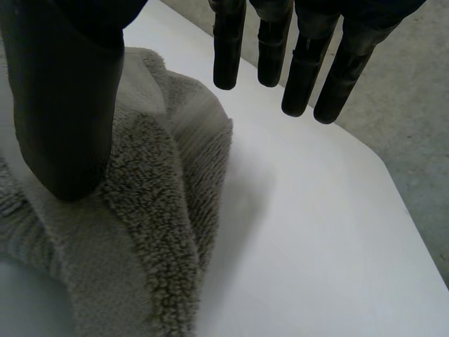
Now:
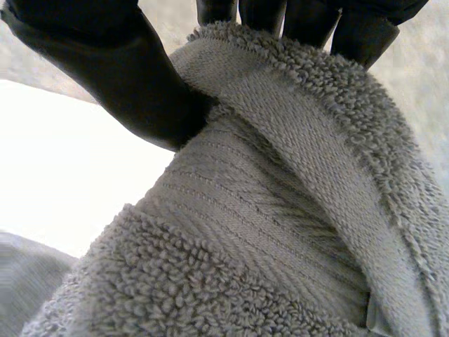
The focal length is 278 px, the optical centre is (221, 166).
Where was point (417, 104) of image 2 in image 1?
[412, 77]
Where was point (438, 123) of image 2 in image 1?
[422, 99]
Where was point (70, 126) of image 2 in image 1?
out of view
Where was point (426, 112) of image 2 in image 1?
[416, 86]
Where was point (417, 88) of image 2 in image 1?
[419, 63]
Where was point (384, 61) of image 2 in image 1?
[404, 28]
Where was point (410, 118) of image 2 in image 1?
[402, 87]
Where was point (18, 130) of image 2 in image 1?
out of view
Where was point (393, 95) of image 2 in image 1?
[398, 62]
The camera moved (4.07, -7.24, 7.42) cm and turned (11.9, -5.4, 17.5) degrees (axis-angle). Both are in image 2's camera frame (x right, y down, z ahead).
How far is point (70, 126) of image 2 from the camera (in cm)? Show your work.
In image 1: out of view, so can't triangulate
Estimated depth ~ 46.3 cm
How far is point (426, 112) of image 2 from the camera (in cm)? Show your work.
In image 1: (416, 86)
Lens distortion: small
Corrected for the turn = (416, 86) rotated by (-11.9, 5.4, -17.5) degrees = (419, 83)
Disparity in y = 83 - 112 = -29 px
Pixels from centre = 83 - 166 = -83 px
Depth = (focal length * move down - pixels from centre * move ahead) / disparity = (278 * (-7.24) - (-83) * 7.42) / (-29) = (-2012.72 - (-615.86)) / (-29) = -1396.86 / (-29) = 48.2 cm
